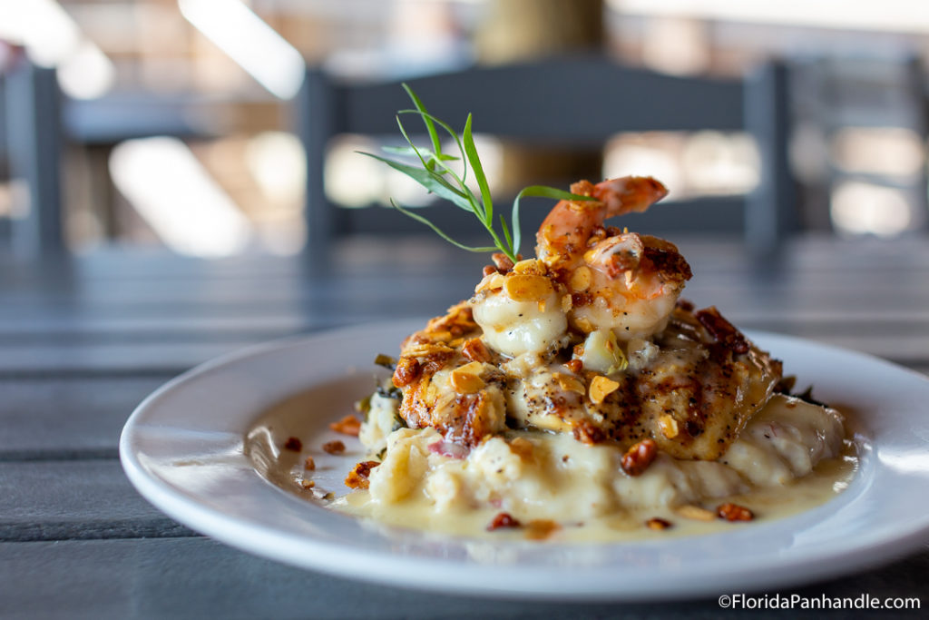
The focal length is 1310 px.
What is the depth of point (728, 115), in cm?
112.1
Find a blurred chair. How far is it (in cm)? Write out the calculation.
Location: (566, 123)
Edge pixels: (298, 120), (785, 139)
Size in the image = √((785 − 298)² + (139 − 120)²) = 487 px
True size ≈ 40.7 cm
Distance = focal length × true size / size in the image = 1310 × 40.7 / 487 = 109.5 cm
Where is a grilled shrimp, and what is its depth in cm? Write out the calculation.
Location: (612, 260)
Edge pixels: (579, 182), (648, 337)
Size in the image = √((648 − 579)² + (337 − 182)²) = 170 px
True size ≈ 5.7 cm
Distance = focal length × true size / size in the image = 1310 × 5.7 / 170 = 43.9 cm
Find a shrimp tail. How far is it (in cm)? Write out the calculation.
Location: (628, 194)
Edge pixels: (593, 197), (667, 191)
Size in the image = √((667 − 593)² + (197 − 191)²) = 74 px
True size ≈ 2.7 cm
Distance = focal length × true size / size in the image = 1310 × 2.7 / 74 = 47.8 cm
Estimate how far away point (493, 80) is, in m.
1.08
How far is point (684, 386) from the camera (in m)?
0.43
